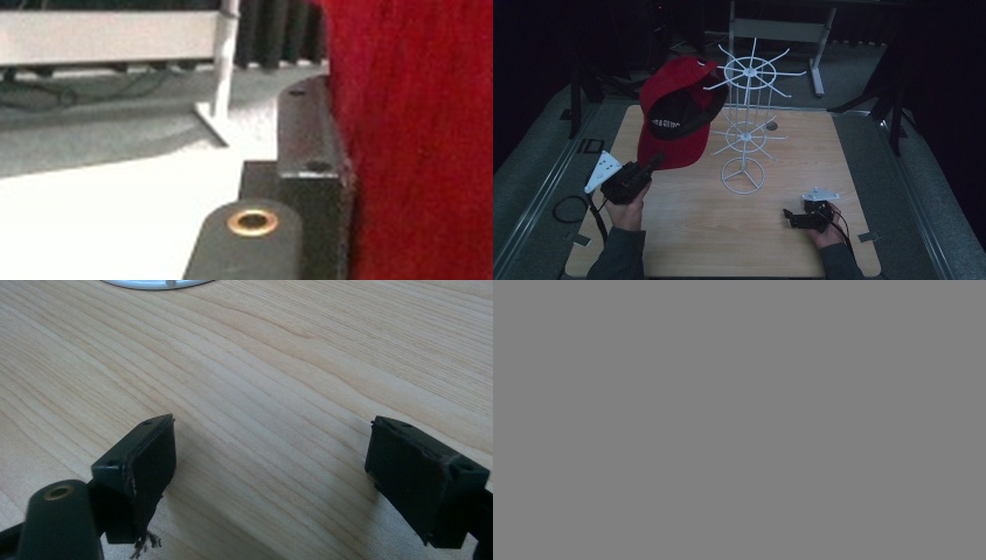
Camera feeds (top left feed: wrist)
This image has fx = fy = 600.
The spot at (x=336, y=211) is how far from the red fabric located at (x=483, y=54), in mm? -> 34 mm
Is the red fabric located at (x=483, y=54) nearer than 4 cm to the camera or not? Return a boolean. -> False
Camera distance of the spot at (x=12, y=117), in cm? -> 187.7 cm
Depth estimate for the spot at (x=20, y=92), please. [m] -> 2.037 m
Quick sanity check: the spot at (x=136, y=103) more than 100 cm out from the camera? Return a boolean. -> True
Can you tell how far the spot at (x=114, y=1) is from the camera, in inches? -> 74.0 in
